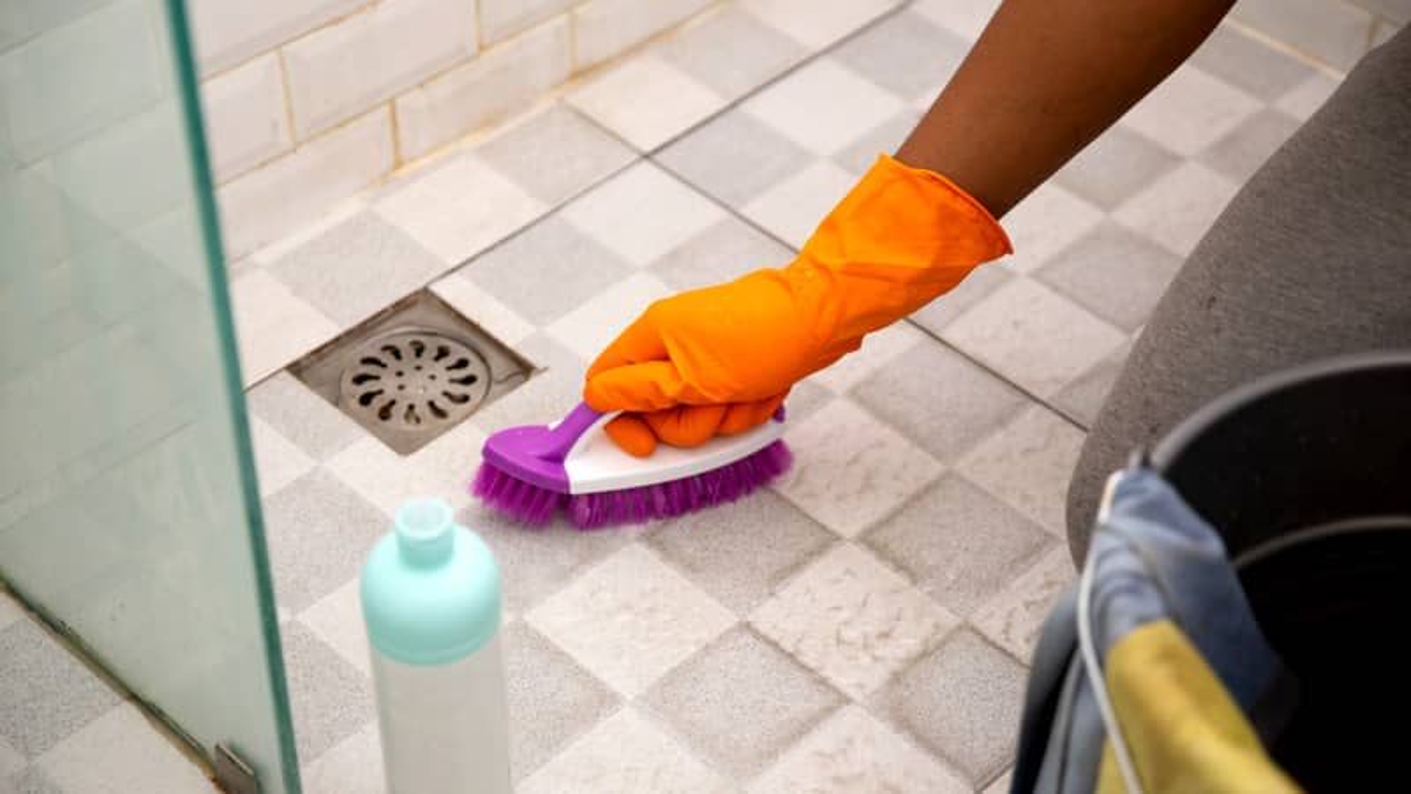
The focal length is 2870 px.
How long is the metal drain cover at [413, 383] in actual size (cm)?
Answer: 9 centimeters
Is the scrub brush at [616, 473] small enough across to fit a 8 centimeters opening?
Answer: Yes
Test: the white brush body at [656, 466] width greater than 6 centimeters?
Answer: No
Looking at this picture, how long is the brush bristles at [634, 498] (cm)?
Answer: 18 centimeters
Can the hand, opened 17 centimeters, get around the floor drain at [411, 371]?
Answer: Yes
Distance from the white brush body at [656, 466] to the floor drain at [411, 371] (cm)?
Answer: 20 centimeters
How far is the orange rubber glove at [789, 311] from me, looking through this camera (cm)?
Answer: 160 centimeters
